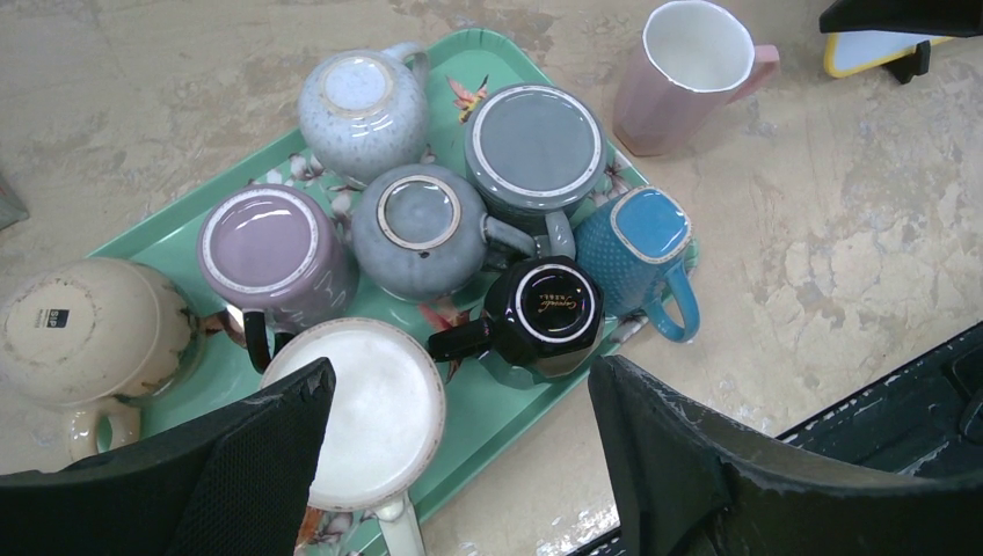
The green tray at (493, 411) is the target; the vertical direction the pink mug at (698, 66) needs to travel in the image is down.
Moving the pink mug at (698, 66) over to the large grey mug at (533, 132) requires a horizontal shift in the frame to the left.
The vertical direction in the picture that takes the blue mug at (633, 236) to the green tray at (493, 411) is down.
The pink mug at (698, 66) is placed, relative to the green tray at (493, 411), to the right in this shot.
The large grey mug at (533, 132) is the target; the vertical direction the green tray at (493, 411) needs to travel in the image is up.
